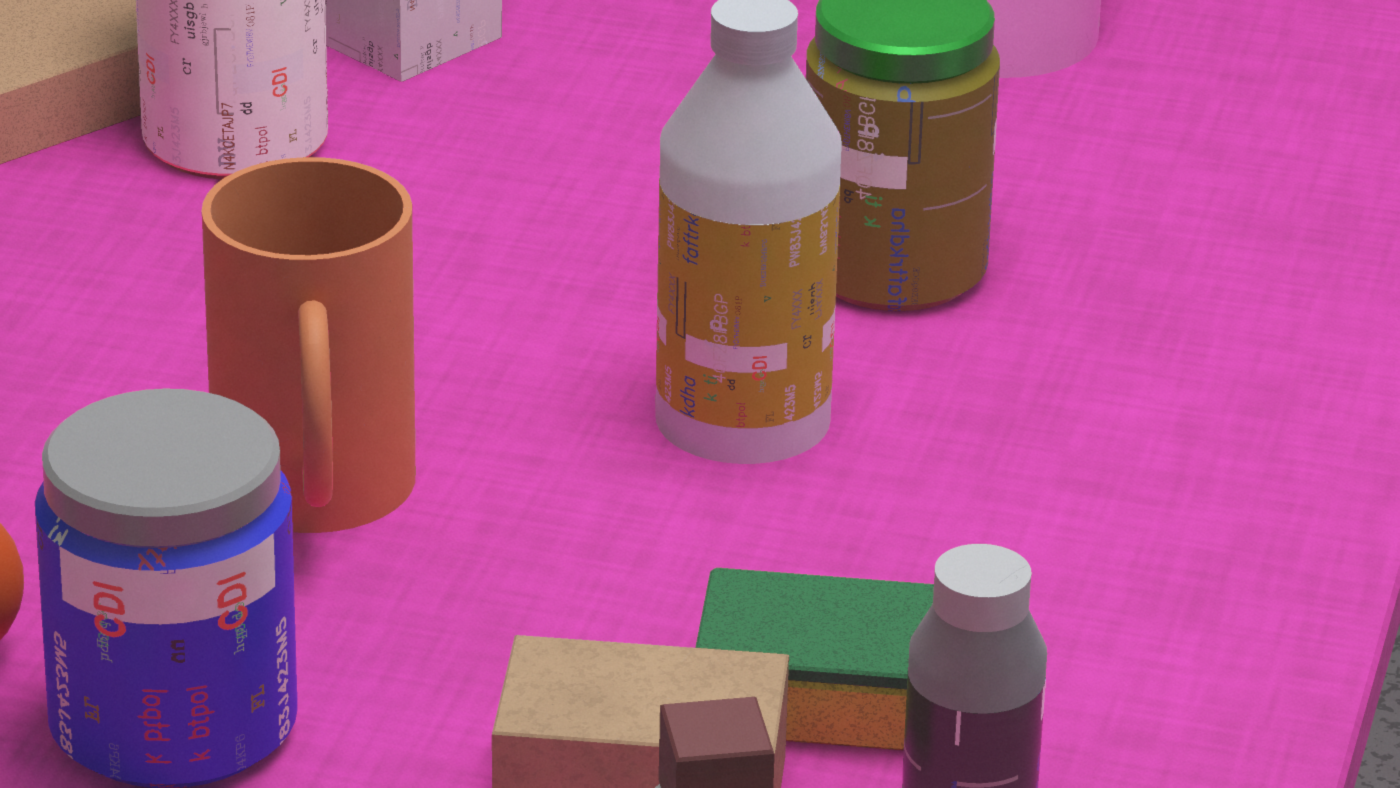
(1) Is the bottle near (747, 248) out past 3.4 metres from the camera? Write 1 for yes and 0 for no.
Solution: 0
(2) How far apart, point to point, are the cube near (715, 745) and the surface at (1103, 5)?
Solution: 0.79 metres
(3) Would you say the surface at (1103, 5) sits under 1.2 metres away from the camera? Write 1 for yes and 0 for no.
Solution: 0
